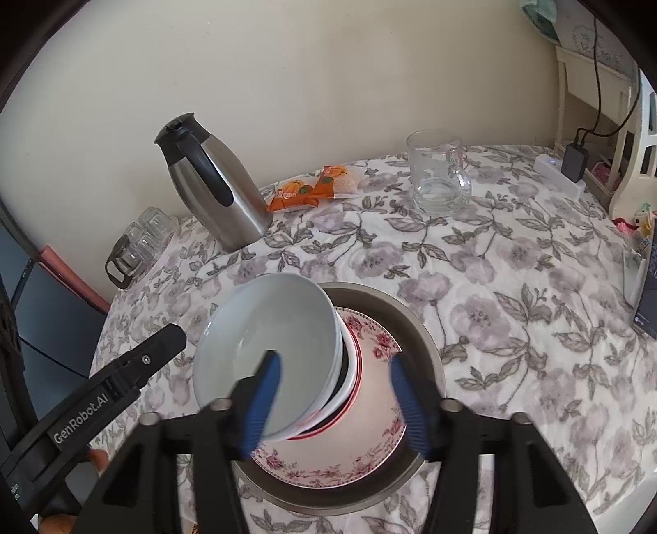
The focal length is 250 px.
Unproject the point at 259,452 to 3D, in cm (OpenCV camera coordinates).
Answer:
(-7.2, 15.8, 20.1)

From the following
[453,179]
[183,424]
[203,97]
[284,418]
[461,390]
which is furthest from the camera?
[203,97]

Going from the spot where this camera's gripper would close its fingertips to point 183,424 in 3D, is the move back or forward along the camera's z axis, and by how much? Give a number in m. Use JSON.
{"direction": "back", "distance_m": 0.065}

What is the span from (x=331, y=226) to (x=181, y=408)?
38.2 cm

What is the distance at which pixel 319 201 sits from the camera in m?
0.449

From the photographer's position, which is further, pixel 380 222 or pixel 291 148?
pixel 291 148

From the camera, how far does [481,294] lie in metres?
0.268

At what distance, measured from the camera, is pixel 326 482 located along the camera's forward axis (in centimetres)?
16.8

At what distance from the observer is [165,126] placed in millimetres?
265

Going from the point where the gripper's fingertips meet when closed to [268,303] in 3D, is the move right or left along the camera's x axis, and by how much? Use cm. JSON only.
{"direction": "left", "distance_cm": 4.9}

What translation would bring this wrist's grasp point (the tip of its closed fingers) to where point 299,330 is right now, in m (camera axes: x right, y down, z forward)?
(-0.023, -0.010, 0.032)

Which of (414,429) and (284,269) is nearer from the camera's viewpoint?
(414,429)

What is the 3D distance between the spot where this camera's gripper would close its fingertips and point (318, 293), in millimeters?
44

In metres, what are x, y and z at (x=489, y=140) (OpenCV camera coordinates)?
(0.374, -0.358, 0.441)

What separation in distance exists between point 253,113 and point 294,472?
625mm

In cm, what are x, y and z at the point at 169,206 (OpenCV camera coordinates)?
(-50.7, -26.0, 63.3)

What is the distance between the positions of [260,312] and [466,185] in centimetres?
28.0

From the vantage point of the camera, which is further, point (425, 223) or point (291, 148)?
point (291, 148)

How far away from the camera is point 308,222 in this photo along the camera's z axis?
1.347 ft

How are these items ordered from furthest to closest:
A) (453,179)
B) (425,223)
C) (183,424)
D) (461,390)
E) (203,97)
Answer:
(203,97), (425,223), (453,179), (461,390), (183,424)

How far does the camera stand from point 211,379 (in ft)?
0.525

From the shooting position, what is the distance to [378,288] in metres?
0.321

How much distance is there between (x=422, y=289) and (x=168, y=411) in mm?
428

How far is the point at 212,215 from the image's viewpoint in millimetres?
390

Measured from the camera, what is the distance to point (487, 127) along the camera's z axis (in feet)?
1.368

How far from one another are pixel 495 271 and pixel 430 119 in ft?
1.269

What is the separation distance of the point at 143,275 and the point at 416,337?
0.692 metres
